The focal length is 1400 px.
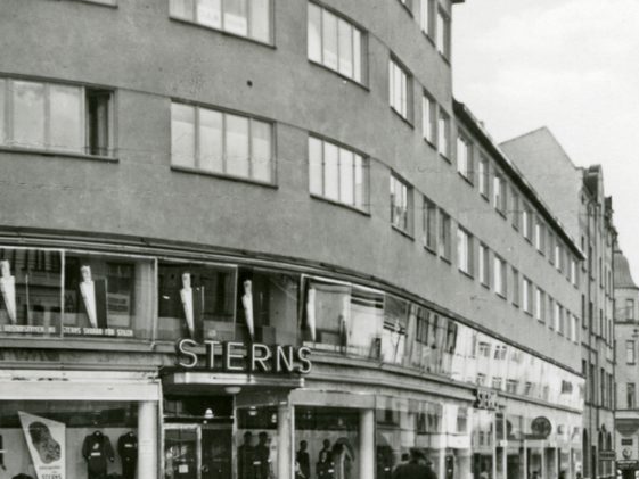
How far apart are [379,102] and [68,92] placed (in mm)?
10518

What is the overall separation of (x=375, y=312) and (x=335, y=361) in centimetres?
269

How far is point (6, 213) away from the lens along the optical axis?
85.0 feet

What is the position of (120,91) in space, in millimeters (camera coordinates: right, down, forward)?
(-3874, -2885, 27436)

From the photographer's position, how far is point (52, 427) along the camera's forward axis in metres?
26.6

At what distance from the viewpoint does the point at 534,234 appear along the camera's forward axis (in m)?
63.4

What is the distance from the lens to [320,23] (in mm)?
32169

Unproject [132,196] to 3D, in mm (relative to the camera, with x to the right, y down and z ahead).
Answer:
(-3644, -848, 27561)

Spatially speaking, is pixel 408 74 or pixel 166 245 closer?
pixel 166 245

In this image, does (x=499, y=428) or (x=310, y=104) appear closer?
(x=310, y=104)

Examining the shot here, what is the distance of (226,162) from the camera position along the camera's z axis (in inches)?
1154

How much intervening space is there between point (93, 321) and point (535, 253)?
39149 mm

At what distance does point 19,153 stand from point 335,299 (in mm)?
9032

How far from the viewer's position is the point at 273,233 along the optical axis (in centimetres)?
3037

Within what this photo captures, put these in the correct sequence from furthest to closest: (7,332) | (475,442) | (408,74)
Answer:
(475,442) → (408,74) → (7,332)

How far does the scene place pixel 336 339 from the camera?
32406 millimetres

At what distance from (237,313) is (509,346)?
1045 inches

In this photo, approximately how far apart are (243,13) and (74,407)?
29.7 ft

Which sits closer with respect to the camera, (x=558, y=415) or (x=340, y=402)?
(x=340, y=402)

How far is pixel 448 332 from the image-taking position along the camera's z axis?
43078mm

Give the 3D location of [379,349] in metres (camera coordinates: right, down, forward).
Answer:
(1.51, 2.77, 35.01)

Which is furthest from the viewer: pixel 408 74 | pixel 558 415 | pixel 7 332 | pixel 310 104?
pixel 558 415

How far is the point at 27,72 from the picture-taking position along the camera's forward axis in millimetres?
26218
